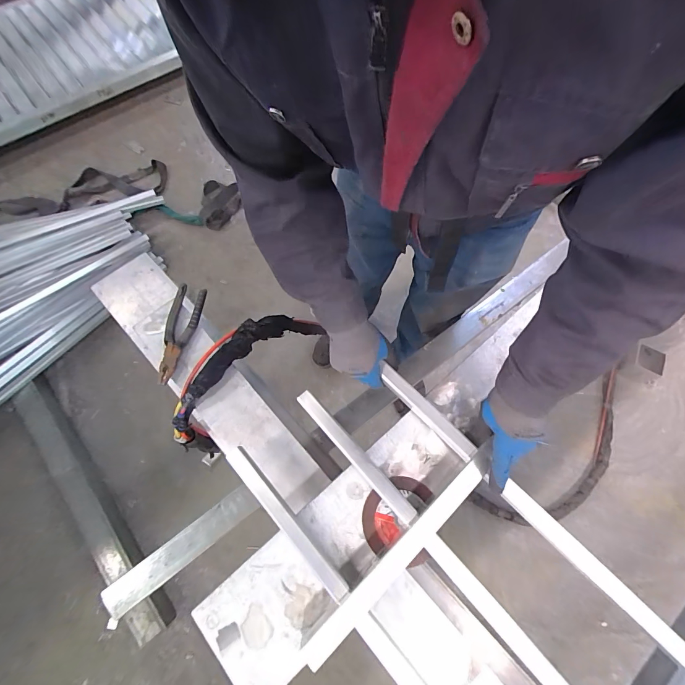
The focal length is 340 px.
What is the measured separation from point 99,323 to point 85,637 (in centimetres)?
132.7

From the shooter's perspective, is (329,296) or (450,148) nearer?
(450,148)

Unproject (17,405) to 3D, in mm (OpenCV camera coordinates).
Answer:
(-1427, 275, 1511)

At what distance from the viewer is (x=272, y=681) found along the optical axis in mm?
461

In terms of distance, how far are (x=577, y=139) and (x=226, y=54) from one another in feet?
0.82

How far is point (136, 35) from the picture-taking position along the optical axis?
69.5 cm

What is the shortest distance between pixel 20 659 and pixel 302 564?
50.31 inches

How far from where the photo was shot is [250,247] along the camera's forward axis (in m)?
1.43

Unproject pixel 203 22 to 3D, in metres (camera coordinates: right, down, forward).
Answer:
(-0.096, -0.221, 0.238)

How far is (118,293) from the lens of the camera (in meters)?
0.81

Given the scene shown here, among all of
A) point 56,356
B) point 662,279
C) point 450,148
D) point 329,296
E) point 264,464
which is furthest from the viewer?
point 56,356

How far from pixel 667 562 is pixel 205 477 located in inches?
62.20

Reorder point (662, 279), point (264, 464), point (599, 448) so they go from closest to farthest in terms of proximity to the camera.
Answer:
point (662, 279), point (264, 464), point (599, 448)

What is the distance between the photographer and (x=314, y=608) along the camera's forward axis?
488 millimetres

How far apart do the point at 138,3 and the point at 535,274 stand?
109.1cm

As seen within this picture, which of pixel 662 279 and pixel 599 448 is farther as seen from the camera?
pixel 599 448

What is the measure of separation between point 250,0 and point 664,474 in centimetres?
172.7

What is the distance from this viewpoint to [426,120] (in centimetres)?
22.1

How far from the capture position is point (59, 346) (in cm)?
157.1

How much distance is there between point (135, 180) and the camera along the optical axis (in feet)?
5.11

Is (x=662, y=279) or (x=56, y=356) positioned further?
(x=56, y=356)

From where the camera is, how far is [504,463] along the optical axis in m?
0.49

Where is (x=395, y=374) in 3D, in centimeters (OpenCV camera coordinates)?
(8.9, 5.5, 58.3)
